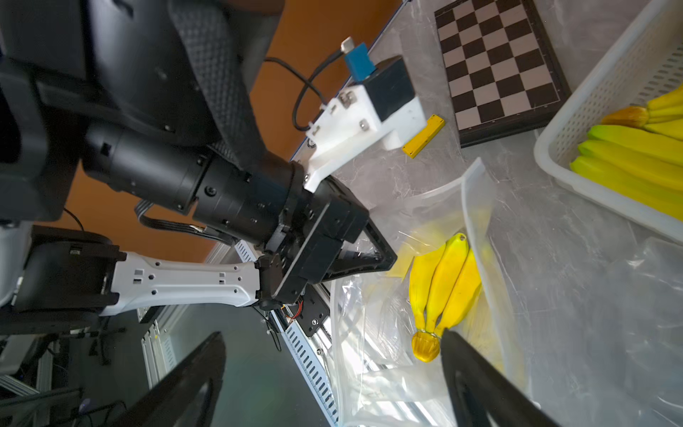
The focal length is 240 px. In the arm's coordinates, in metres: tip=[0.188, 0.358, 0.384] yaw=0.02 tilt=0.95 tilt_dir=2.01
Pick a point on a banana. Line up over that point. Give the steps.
Banana: pixel (468, 285)
Where the gripper would land: (444, 320)
Gap right in the picture: about 0.041 m
Gap up in the picture: about 0.046 m
Picture right, in the arm's axes = (cos(yaw), sin(yaw)) = (cos(0.02), sin(0.02)) = (1.000, 0.020)
Picture up, in the arm's axes = (-sin(yaw), cos(yaw)) = (-0.020, 1.000)
Move = gap right * picture right + gap up * picture up = 0.041 * (1.000, 0.020) + 0.046 * (-0.020, 1.000) = (0.040, 0.047) m
Target = tip + move = (0.188, 0.358) + (0.040, 0.047) = (0.228, 0.405) m
Length of the move = sqrt(0.040^2 + 0.047^2) = 0.062 m
Already lined up (within 0.02 m)? 0.062 >= 0.02, so no
